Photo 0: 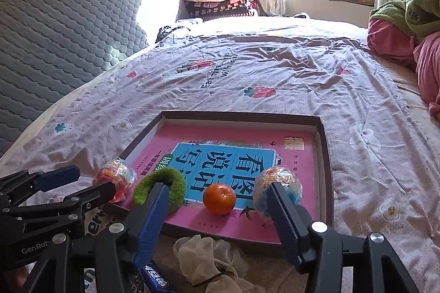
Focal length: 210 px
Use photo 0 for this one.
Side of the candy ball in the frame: left.
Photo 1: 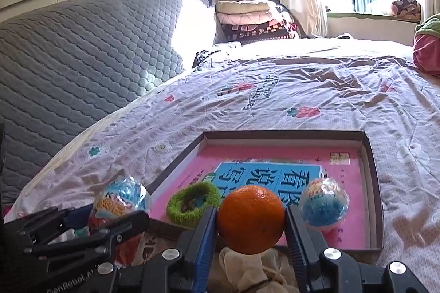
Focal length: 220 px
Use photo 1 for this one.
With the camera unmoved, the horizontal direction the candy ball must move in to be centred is left.
